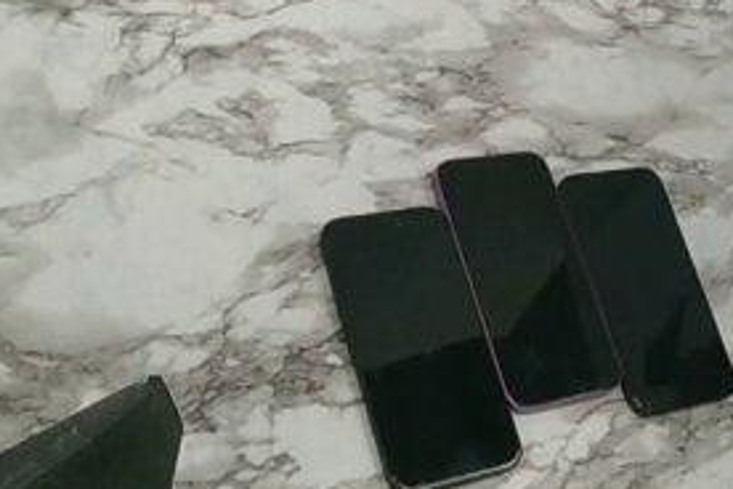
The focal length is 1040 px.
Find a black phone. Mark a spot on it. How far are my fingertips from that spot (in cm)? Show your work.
Where the fingertips would meet: pixel (467, 412), depth ~ 14.9 cm
Black phone: pixel (654, 306), depth ~ 58.7 cm
Forward = object depth - fingertip depth = 58.7 - 14.9 = 43.8 cm
Right of the fingertips ~ 8.7 cm
Down from the fingertips ~ -0.4 cm
Straight-line distance = sqrt(forward**2 + right**2 + down**2) = sqrt(43.8**2 + 8.7**2 + (-0.4)**2) = 44.7 cm
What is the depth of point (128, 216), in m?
0.502
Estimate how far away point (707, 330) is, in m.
0.595
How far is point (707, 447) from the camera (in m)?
0.571
